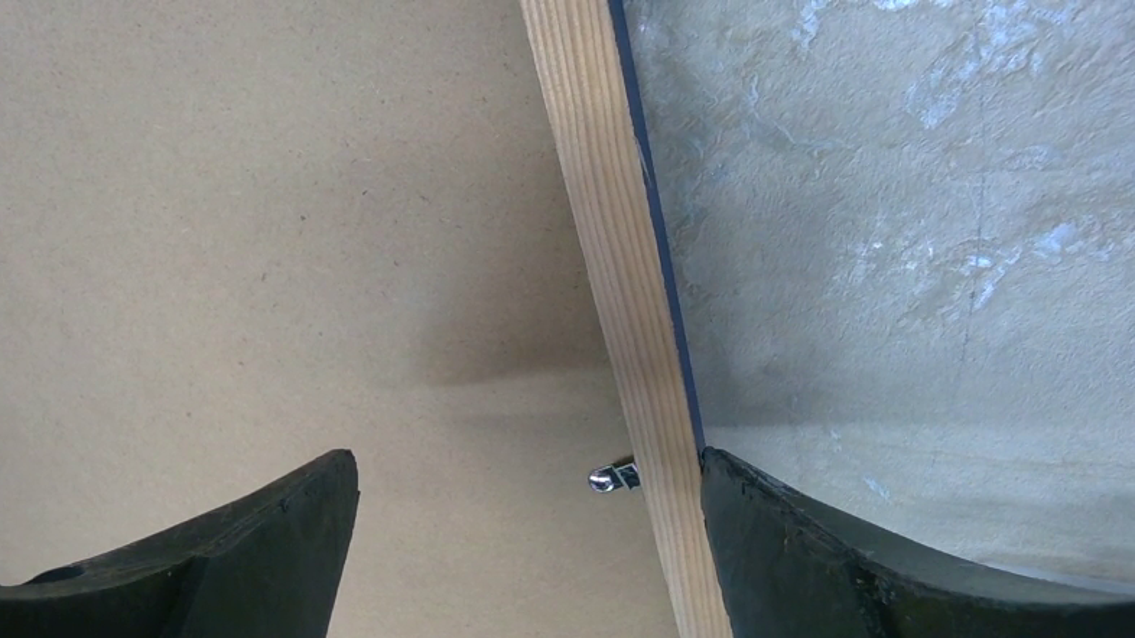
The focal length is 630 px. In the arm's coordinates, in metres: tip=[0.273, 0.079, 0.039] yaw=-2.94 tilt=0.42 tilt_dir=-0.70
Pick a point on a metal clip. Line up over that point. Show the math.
Metal clip: at (614, 477)
Spot straight below the gripper: (554, 405)
Error right in the picture: about 0.018 m
Error up in the picture: about -0.021 m
Picture right, in the arm's axes = (cos(yaw), sin(yaw)) = (cos(-2.94), sin(-2.94)) = (-0.980, -0.200)
Picture up, in the arm's axes = (-sin(yaw), cos(yaw)) = (0.200, -0.980)
Move = error right * picture right + error up * picture up = 0.018 * (-0.980, -0.200) + (-0.021) * (0.200, -0.980) = (-0.022, 0.017) m
Goal = tip + move = (0.273, 0.079) + (-0.022, 0.017) = (0.251, 0.096) m
Length of the move = sqrt((-0.022)^2 + 0.017^2) = 0.028 m
Lined up to begin with (within 0.02 m)? 0.028 >= 0.02, so no
